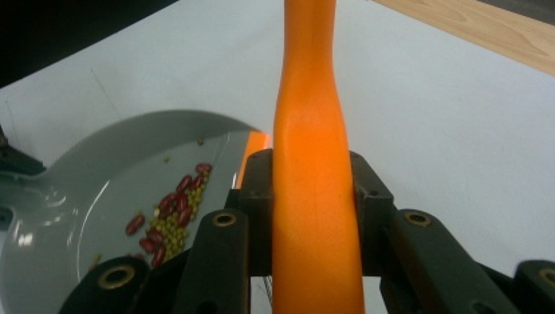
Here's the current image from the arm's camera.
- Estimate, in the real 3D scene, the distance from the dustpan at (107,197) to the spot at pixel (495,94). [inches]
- approx 12.7 inches
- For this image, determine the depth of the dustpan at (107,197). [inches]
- 9.1 inches or so.
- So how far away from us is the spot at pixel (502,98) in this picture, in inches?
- Depth: 9.1 inches.
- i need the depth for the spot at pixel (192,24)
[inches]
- 13.7 inches, roughly.
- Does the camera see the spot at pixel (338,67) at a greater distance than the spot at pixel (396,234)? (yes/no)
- Yes
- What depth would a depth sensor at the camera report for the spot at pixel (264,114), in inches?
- The spot at pixel (264,114) sits about 10.0 inches away.
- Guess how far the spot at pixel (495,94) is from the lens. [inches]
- 9.2 inches from the camera.
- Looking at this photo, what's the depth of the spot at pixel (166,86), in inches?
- Close to 11.6 inches.
